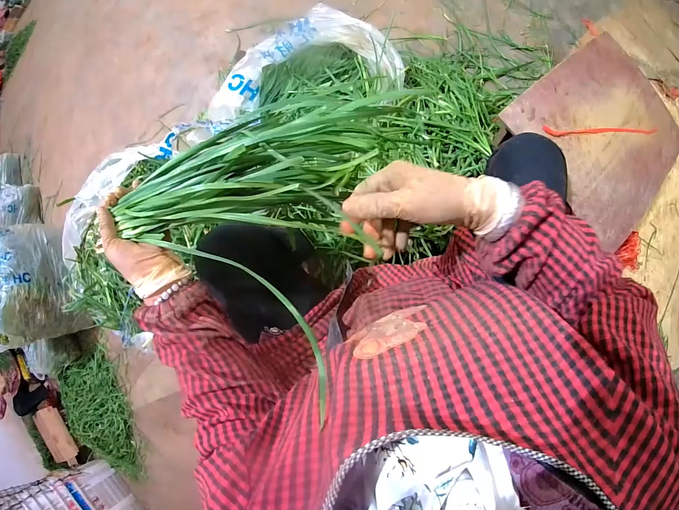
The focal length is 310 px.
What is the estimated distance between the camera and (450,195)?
0.254m

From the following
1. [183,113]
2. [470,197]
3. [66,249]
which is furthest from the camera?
[183,113]

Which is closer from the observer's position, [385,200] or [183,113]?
[385,200]

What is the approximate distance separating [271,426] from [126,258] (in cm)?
24.1

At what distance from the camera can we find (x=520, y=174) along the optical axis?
0.329 meters

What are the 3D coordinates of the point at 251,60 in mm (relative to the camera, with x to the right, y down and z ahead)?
(-203, -470, 624)

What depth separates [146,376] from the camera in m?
1.088

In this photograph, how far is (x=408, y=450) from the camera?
0.177 meters

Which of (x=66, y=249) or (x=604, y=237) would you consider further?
(x=66, y=249)

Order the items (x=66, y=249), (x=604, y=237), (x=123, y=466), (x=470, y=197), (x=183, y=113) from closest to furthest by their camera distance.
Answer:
(x=470, y=197), (x=604, y=237), (x=66, y=249), (x=183, y=113), (x=123, y=466)

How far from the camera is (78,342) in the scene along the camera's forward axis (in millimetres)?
1255

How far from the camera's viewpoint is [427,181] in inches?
10.28

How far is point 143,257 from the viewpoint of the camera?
0.297 meters

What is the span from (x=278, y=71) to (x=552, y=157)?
70.3cm

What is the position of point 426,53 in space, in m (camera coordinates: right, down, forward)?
(0.266, -0.582, 0.746)

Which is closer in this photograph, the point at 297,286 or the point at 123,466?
the point at 297,286

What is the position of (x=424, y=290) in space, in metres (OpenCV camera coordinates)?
(0.111, 0.046, 0.395)

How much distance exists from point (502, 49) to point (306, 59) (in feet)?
1.949

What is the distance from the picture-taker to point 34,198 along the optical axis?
1.318m

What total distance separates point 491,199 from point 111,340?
1.565 meters

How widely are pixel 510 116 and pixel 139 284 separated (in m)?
0.597

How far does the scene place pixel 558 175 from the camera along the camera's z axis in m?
0.315

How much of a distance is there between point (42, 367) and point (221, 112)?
1.682m
